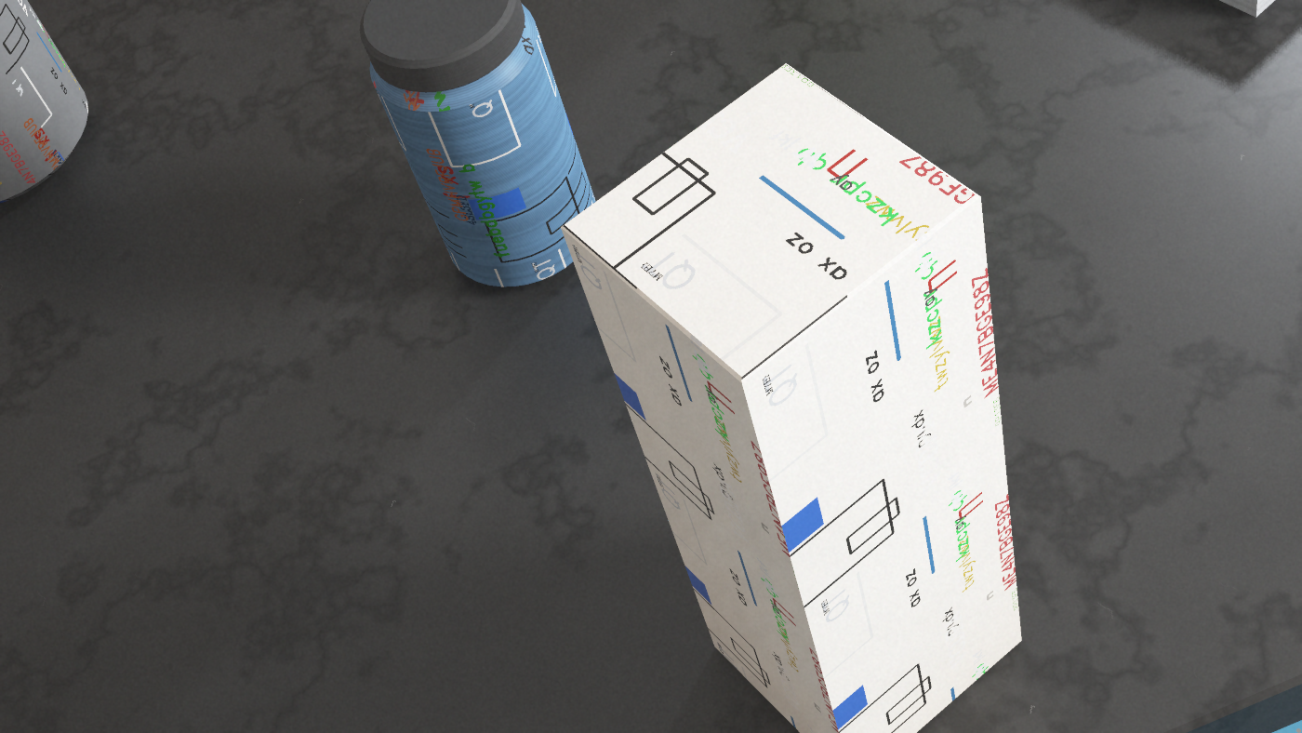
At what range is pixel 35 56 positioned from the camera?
2.514ft

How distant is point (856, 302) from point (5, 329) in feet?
1.530

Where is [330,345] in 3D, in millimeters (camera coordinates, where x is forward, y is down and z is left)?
(700, -8, 125)

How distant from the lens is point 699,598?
1.827 ft

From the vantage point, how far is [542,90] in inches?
25.13

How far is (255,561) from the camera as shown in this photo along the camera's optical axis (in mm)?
645

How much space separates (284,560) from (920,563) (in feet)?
0.839

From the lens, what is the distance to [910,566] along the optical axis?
485mm

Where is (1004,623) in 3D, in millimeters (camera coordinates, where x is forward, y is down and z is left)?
(548, 78, -108)

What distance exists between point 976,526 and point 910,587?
0.025 metres

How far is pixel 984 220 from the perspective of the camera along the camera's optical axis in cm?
67.1

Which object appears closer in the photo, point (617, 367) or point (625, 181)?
point (625, 181)

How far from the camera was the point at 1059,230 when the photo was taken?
2.168ft

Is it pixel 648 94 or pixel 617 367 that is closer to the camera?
pixel 617 367

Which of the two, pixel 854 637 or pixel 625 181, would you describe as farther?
pixel 854 637

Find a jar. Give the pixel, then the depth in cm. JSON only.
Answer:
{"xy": [480, 131], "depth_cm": 62.7}

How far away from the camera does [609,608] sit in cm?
60.2

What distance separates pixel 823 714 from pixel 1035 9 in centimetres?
34.3
